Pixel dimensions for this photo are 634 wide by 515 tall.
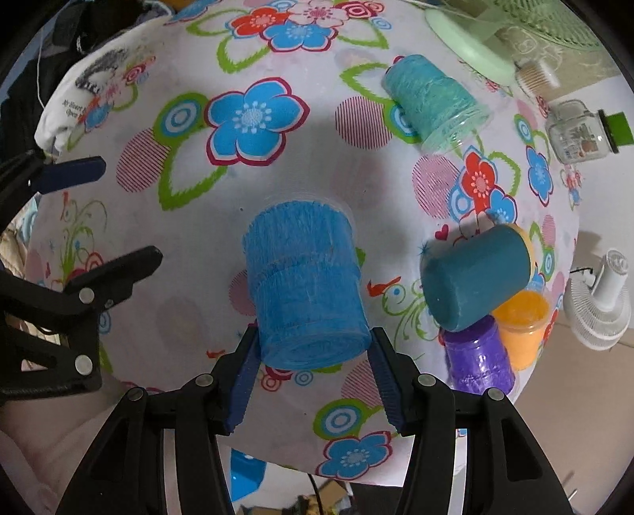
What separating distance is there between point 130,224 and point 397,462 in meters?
0.39

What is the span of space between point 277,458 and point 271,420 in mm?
59

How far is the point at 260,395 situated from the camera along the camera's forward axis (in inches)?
7.46

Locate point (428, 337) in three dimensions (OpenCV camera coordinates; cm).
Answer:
(10.7, 6.3, 20.5)

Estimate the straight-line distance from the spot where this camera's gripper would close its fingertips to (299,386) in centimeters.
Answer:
9.1

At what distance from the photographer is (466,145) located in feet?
0.64

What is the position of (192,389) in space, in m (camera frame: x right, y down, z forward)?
(-0.040, 0.039, 0.066)

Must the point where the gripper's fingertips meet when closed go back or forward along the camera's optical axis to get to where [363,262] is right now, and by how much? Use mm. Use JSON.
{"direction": "forward", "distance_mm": 61}

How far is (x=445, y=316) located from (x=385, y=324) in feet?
0.17

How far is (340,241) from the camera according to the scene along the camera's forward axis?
11.8 cm

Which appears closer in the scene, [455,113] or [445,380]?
[455,113]

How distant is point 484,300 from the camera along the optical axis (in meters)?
0.15

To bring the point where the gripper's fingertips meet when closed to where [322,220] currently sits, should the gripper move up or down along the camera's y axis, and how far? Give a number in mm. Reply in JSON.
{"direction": "up", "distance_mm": 62}

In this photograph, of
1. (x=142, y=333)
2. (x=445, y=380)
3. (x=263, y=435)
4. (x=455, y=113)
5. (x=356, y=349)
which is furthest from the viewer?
(x=445, y=380)

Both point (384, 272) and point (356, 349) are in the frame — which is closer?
point (356, 349)

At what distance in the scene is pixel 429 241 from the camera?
0.20 m

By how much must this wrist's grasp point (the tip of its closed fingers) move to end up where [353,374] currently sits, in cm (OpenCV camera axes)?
(3.3, 5.4, 6.9)

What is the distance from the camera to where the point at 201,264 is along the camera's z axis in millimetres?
174

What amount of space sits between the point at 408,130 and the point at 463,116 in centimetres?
6.5

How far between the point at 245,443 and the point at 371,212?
0.25 m

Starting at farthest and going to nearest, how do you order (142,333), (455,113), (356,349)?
1. (142,333)
2. (455,113)
3. (356,349)

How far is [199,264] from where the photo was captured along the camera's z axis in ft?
0.57

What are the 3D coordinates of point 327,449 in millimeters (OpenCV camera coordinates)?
(13, 186, 204)

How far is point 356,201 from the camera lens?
7.29 inches

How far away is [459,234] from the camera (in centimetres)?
20.0

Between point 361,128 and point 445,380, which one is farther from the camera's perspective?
point 445,380

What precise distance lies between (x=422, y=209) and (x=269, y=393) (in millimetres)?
207
